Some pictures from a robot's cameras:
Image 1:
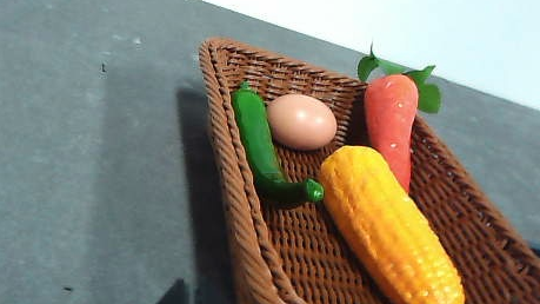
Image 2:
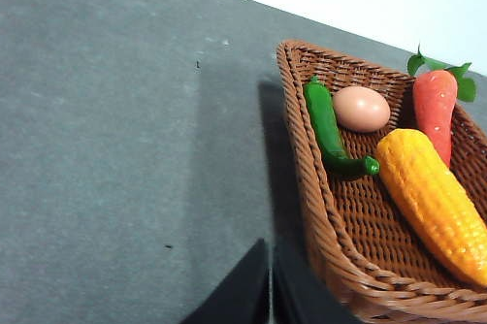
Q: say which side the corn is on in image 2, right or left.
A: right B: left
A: A
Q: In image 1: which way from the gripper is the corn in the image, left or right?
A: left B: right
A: B
